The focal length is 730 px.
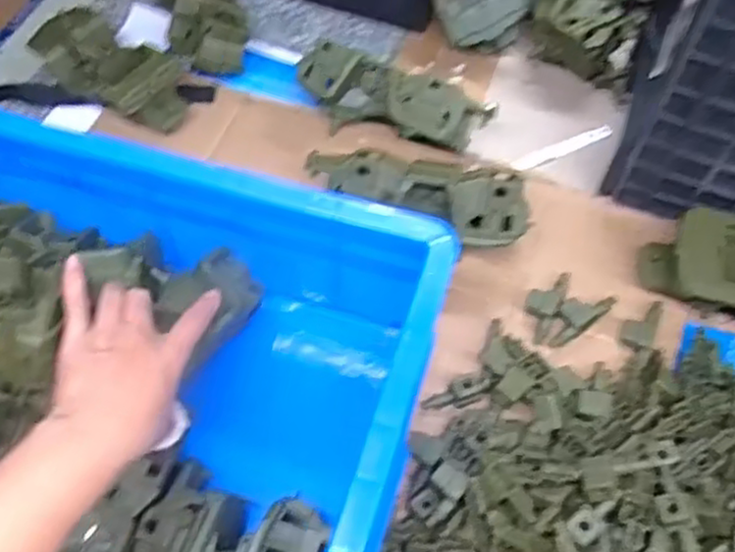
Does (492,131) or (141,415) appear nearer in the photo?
(141,415)

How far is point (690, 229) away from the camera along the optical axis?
57.5 cm

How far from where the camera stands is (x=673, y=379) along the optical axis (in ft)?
1.880

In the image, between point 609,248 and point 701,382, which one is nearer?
point 701,382

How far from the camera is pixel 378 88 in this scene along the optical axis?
0.678m

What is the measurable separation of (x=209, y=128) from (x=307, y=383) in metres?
0.290

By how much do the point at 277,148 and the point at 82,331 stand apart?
0.332 meters

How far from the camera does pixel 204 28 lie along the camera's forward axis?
69.3cm

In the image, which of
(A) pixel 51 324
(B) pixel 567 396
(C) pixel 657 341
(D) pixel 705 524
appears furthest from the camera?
(C) pixel 657 341

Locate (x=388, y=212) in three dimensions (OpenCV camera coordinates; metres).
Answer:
(0.014, -0.043, 0.500)

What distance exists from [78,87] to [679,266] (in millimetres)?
606

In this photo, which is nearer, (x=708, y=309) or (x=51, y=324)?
(x=51, y=324)

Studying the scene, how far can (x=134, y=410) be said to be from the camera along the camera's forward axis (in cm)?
39.3

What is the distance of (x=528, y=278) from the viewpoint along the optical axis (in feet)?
2.048

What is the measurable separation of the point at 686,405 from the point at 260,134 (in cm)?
44.9

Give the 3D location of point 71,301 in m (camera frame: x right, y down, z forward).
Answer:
(-0.180, 0.015, 0.433)

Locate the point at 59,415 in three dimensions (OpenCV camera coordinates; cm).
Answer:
(-16.6, 7.5, 38.5)

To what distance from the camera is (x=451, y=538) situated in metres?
0.509

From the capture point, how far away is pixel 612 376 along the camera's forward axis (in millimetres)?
573

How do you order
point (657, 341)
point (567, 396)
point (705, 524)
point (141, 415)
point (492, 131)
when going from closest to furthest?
1. point (141, 415)
2. point (705, 524)
3. point (567, 396)
4. point (657, 341)
5. point (492, 131)

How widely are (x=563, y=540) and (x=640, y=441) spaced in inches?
3.74

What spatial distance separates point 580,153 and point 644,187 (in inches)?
3.37

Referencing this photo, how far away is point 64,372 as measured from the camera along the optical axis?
40.5cm
